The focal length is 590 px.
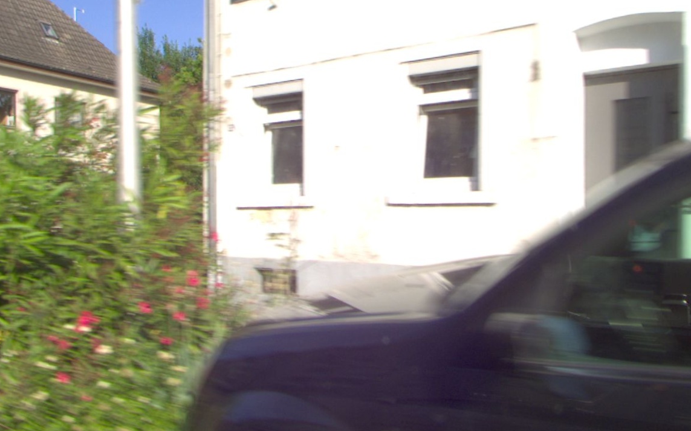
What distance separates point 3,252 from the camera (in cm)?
365

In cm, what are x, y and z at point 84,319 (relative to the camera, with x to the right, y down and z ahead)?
(-154, 59, 346)

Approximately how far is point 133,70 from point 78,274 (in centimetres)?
139

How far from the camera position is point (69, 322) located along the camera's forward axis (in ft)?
12.4

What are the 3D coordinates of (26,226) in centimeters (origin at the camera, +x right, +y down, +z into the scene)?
(-192, 6, 354)

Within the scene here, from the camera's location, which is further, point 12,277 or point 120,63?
point 120,63

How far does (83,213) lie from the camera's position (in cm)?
395

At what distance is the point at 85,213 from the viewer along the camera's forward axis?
367 centimetres

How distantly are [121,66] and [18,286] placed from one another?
155 cm

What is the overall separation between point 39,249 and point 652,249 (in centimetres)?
378

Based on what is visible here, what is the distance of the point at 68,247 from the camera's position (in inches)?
144

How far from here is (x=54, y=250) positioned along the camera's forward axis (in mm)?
3679

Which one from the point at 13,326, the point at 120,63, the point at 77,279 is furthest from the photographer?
the point at 120,63

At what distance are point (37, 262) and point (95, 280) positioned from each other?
0.37m

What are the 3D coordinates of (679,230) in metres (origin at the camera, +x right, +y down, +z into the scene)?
(0.81, 0.04, 1.46)

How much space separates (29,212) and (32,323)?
0.74 metres

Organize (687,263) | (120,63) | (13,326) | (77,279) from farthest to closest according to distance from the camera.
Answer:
(120,63) → (77,279) → (13,326) → (687,263)

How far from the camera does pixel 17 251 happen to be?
362cm

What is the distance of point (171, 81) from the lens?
4451 millimetres

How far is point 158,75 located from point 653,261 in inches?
149

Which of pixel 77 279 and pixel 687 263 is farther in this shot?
pixel 77 279

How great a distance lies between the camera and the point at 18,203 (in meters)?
3.64

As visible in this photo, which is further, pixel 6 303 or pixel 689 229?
pixel 6 303
